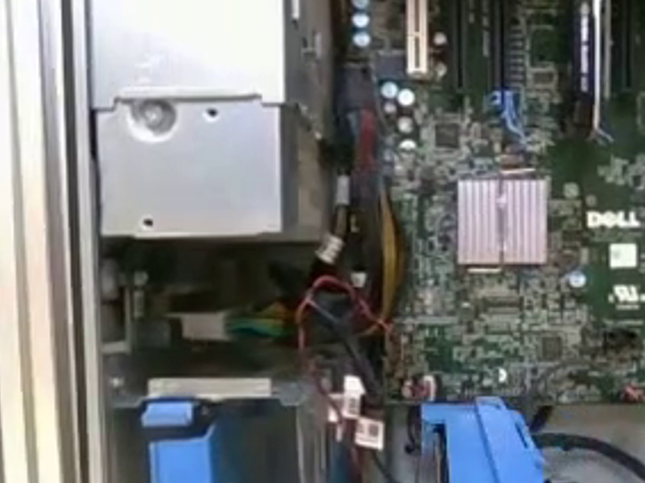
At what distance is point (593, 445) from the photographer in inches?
17.62

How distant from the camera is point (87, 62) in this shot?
321mm

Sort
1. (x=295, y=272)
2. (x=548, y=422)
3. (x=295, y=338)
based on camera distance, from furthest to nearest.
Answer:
(x=548, y=422), (x=295, y=272), (x=295, y=338)

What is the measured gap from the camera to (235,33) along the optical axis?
0.32m

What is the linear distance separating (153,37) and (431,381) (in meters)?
0.22

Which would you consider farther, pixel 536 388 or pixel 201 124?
pixel 536 388

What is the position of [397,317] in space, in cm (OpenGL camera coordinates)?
(3.8, -3.9, -45.5)

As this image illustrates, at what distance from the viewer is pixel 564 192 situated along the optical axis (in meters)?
0.45

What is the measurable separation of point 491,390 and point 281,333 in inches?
4.75

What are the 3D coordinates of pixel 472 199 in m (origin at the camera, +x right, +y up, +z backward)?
(0.075, 0.020, -0.446)

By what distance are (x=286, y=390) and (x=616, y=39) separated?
0.809 ft

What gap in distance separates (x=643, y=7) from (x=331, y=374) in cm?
23.5

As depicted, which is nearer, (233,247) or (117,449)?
(117,449)

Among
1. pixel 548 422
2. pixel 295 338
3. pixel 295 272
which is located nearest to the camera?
pixel 295 338

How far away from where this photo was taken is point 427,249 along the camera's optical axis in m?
0.45

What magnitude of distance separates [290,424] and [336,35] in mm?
203

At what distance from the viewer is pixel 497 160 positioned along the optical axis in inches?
17.72

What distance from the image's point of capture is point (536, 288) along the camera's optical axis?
447 mm

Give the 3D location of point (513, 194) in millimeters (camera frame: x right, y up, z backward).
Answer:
(95, 23, -444)

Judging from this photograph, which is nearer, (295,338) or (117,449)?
(117,449)

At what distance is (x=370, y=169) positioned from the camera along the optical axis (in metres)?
0.39

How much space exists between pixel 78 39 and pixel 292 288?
144 millimetres

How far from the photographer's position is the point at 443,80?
454 millimetres
